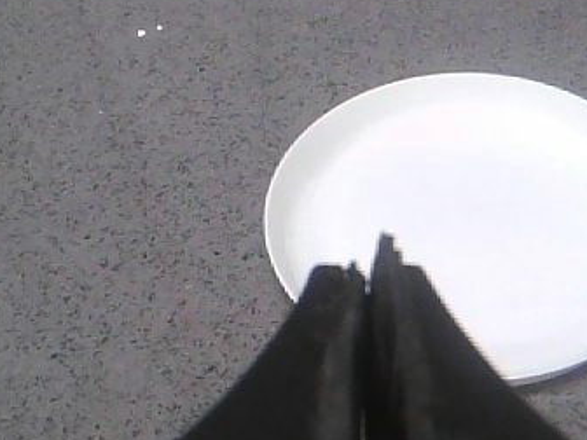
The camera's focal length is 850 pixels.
[INFO] depth to the spot at (161, 238): 42 centimetres
[INFO] camera depth of the spot at (41, 210): 44 centimetres
[INFO] the spot at (476, 273) camera range: 38 centimetres
